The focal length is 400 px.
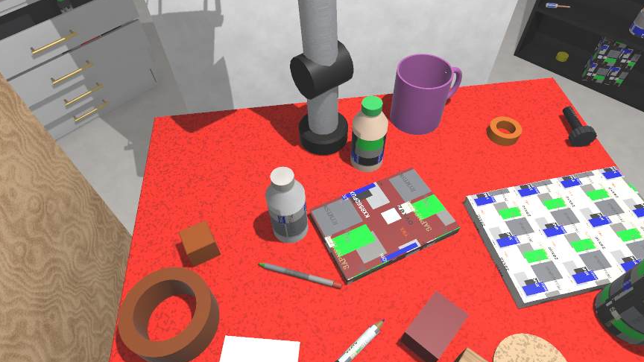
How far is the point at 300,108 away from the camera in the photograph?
0.769 metres

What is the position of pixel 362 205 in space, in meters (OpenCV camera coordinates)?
(0.061, 0.037, 0.613)

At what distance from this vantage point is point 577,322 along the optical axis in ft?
1.694

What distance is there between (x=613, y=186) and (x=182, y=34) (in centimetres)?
86.0

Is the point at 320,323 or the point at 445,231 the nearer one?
the point at 320,323

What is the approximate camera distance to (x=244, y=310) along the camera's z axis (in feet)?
1.755

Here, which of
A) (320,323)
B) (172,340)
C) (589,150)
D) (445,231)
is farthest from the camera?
(589,150)

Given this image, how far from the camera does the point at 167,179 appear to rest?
67.3 cm

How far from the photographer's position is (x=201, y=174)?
67.7 centimetres

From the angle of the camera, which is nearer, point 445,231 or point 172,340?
point 172,340

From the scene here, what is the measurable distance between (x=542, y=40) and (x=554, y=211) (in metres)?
1.805

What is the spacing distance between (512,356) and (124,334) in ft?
1.525

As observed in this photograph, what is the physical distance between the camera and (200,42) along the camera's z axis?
0.905 meters

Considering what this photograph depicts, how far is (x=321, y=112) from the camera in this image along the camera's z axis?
638 millimetres

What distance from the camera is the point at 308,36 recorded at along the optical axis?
1.769 ft

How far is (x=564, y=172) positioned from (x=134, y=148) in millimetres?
1587

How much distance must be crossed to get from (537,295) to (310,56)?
0.435m

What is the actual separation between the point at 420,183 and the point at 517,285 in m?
0.197

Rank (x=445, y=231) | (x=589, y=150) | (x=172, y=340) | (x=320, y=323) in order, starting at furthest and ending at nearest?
(x=589, y=150), (x=445, y=231), (x=320, y=323), (x=172, y=340)

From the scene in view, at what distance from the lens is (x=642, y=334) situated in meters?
0.469

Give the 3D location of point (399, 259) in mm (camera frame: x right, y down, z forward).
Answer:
(109, 111, 571)

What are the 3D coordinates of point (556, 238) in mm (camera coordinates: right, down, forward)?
(327, 81, 567)
